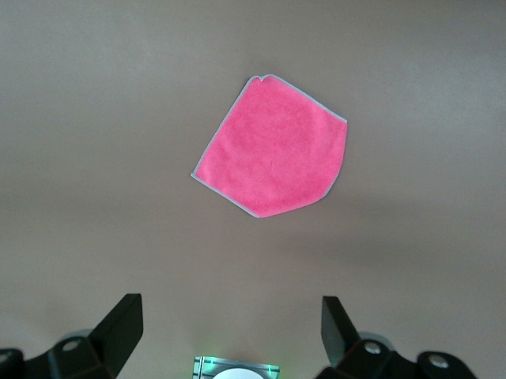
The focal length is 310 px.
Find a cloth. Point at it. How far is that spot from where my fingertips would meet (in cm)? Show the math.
Where the fingertips would meet: pixel (234, 302), depth ≈ 16.4 cm
Cloth: pixel (273, 157), depth ≈ 57.5 cm
Forward = object depth - fingertip depth = 57.5 - 16.4 = 41.1 cm
Right of the fingertips ≈ 4.5 cm
Down from the fingertips ≈ -12.2 cm
Distance = sqrt(forward^2 + right^2 + down^2) = sqrt(41.1^2 + 4.5^2 + (-12.2)^2) = 43.1 cm
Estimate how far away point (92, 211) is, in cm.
60.3
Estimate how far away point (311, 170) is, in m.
0.582
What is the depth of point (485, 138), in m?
0.566
